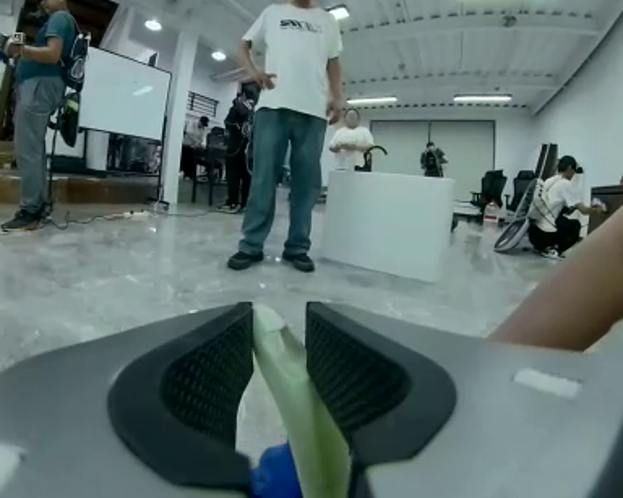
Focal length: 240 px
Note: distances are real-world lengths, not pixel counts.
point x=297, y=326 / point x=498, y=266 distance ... 1.66 m.
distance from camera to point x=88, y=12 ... 1.35 m.
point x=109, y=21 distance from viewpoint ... 1.67 m.
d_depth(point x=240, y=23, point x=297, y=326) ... 1.68 m.
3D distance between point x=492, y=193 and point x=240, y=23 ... 5.52 m.
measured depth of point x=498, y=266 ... 1.66 m.
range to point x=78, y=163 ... 2.24 m.
